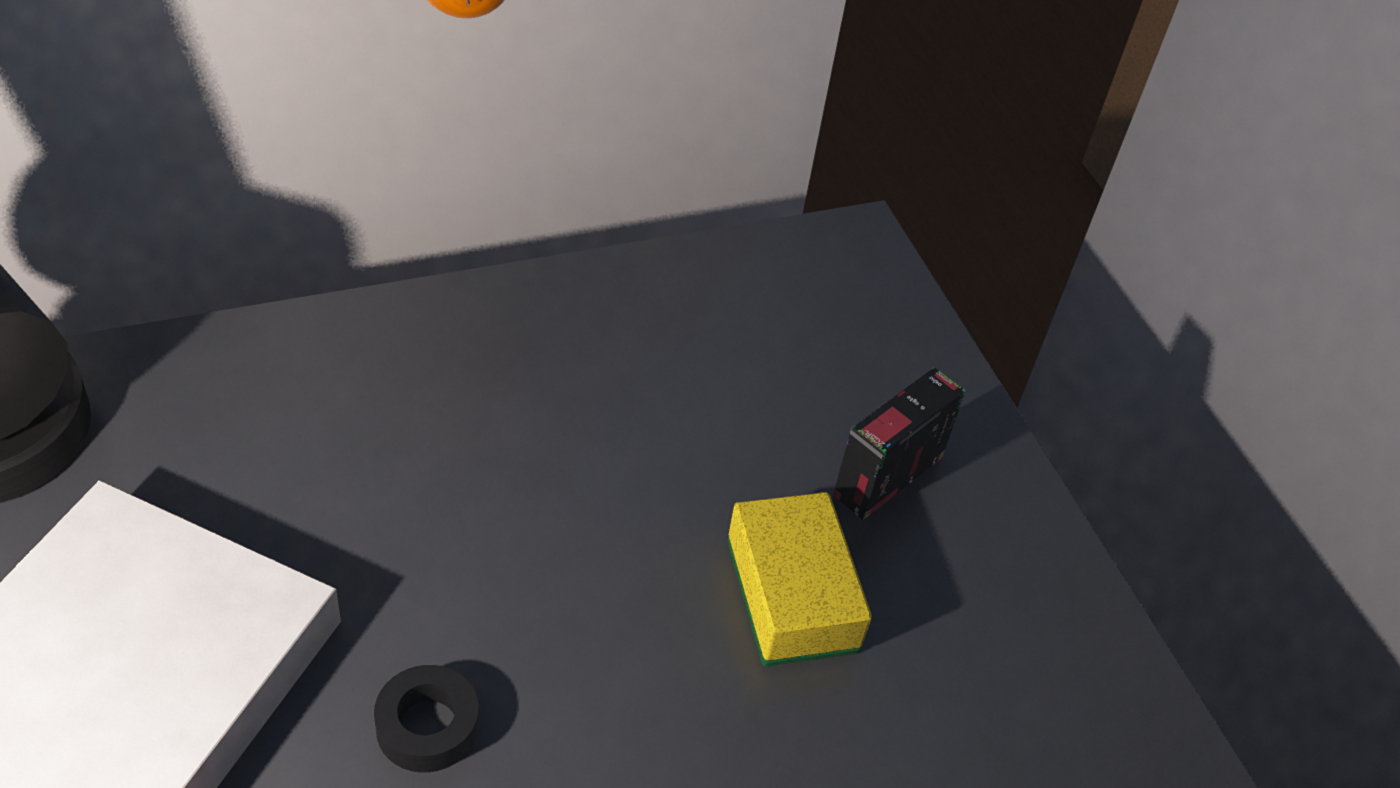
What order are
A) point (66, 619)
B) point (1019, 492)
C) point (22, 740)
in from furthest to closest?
point (1019, 492)
point (66, 619)
point (22, 740)

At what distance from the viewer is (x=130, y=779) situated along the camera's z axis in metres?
0.757

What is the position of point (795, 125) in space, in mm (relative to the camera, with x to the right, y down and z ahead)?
(83, -234, 1288)

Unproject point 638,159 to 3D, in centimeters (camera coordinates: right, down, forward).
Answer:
(-5.2, -19.9, 125.5)

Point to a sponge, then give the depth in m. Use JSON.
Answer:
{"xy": [797, 579], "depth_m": 0.877}

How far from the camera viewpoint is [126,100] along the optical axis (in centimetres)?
104.7

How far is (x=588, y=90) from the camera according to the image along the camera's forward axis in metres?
1.182

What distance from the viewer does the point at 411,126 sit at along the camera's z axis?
45.22 inches

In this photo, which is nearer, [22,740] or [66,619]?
[22,740]

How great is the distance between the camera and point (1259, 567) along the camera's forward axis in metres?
1.181

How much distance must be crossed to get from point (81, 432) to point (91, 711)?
218 mm

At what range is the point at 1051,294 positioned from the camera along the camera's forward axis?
6.627ft

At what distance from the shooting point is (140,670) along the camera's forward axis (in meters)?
0.799

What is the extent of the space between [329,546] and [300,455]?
2.98 inches

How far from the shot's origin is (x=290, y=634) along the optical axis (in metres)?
0.823

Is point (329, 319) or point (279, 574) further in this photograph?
point (329, 319)

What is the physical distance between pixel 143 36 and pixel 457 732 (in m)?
0.538

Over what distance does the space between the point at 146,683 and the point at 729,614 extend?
0.334 meters
